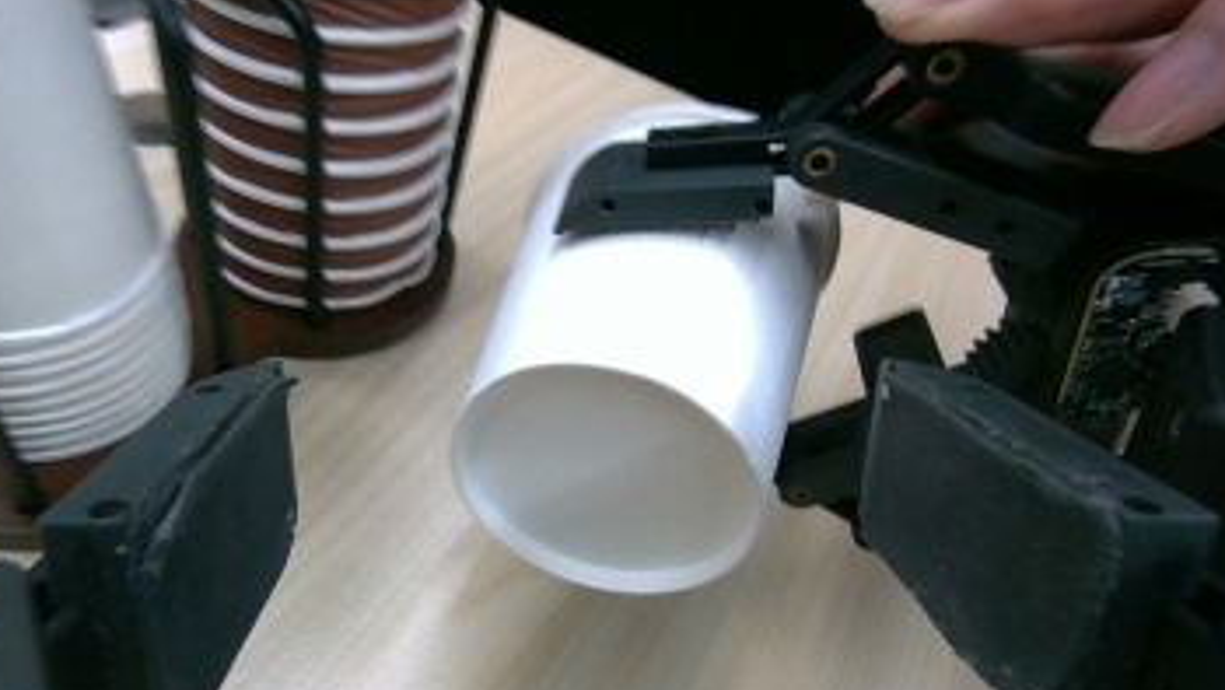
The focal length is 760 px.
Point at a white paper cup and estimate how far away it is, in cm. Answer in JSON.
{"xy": [621, 425], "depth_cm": 12.1}
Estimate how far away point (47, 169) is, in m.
0.164
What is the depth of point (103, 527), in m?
0.063
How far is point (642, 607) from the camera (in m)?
0.228
